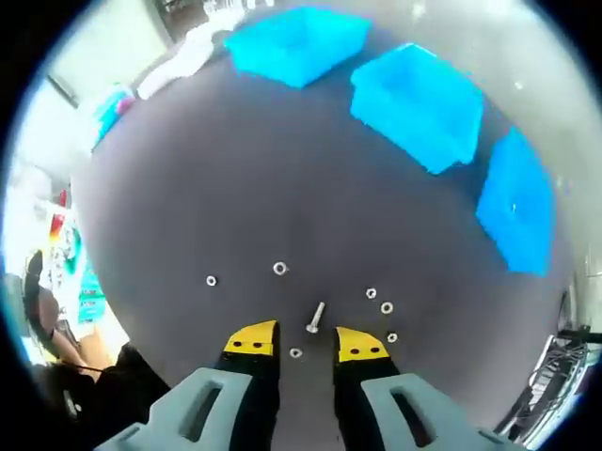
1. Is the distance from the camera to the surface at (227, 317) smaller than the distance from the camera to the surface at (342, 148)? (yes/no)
yes
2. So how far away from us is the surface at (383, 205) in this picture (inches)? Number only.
6.3
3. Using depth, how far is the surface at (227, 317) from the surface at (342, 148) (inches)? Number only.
6.9
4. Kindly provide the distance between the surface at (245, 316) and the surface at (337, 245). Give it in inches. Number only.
3.6
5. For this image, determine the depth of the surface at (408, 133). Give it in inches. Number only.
5.8
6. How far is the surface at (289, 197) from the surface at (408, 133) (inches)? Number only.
4.8
